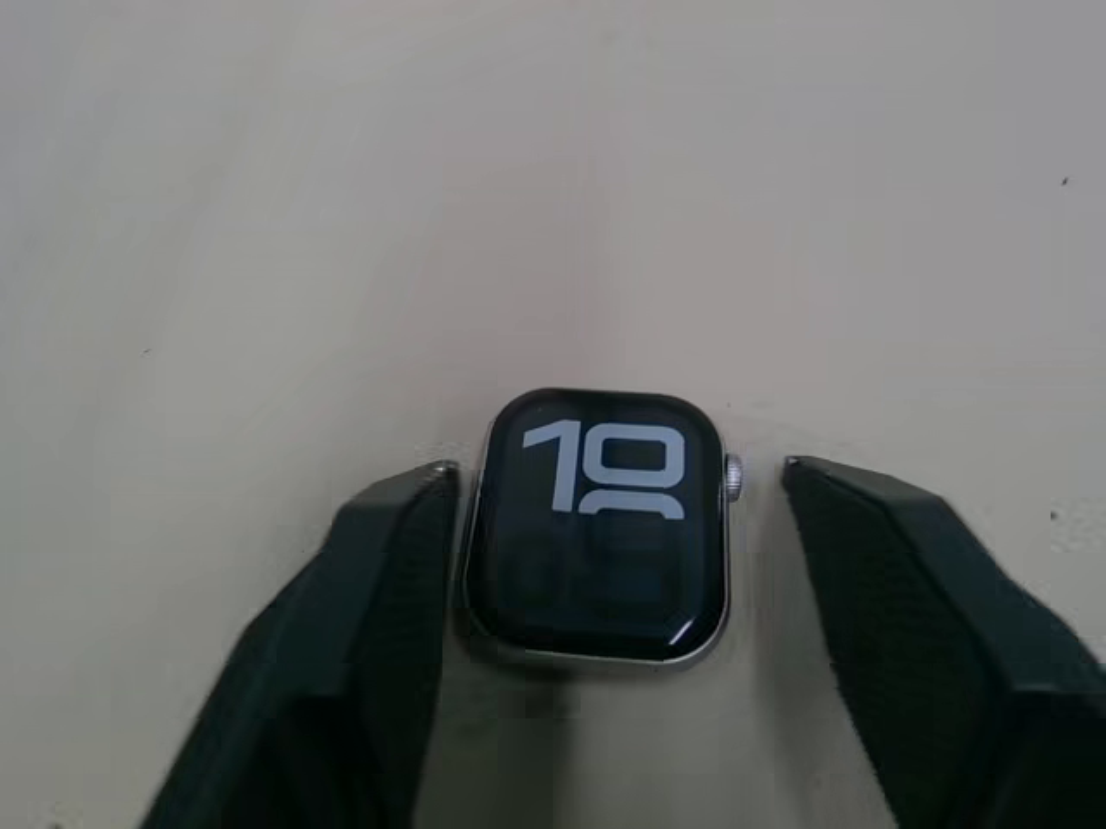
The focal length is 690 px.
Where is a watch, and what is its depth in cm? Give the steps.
Location: (597, 527)
Edge pixels: (590, 661), (605, 392)
Size in the image = √((605 − 590)² + (661 − 392)²) = 269 px
Actual size ≈ 3.9 cm
Distance from the camera = focal length × actual size / size in the image = 690 × 3.9 / 269 = 10.0 cm
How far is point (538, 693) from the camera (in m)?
0.096
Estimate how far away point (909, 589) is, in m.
0.069
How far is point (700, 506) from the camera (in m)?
0.097
